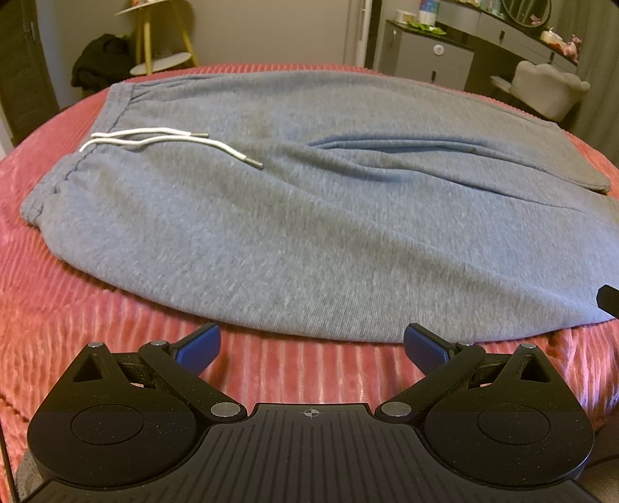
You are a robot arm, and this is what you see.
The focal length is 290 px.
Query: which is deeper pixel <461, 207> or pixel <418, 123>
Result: That would be pixel <418, 123>.
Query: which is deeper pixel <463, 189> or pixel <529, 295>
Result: That would be pixel <463, 189>.
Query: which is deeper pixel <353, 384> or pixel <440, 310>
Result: That would be pixel <440, 310>.
